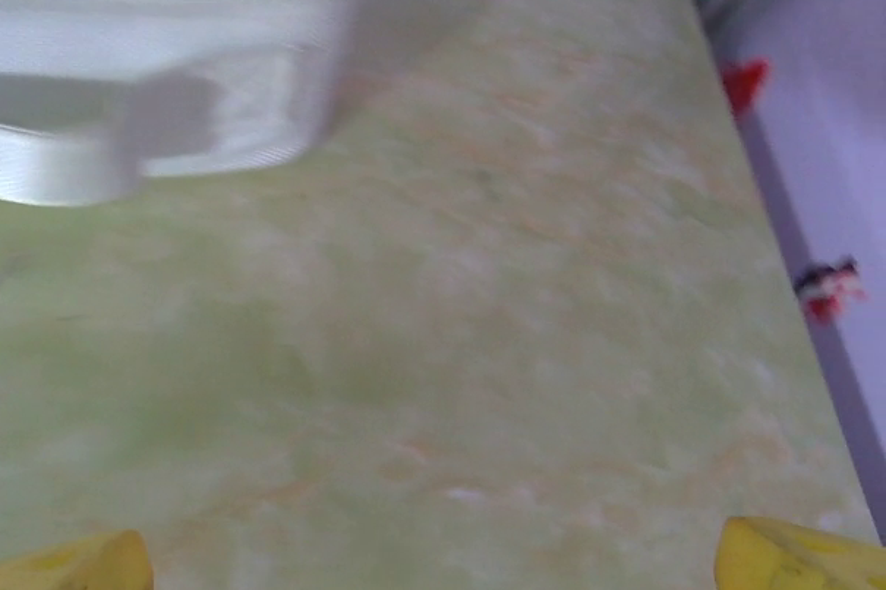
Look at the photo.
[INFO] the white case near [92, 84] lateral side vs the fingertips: left
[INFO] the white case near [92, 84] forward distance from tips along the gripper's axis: 9.8 centimeters
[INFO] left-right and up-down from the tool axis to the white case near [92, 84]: left: 9.1 centimeters / up: 6.9 centimeters
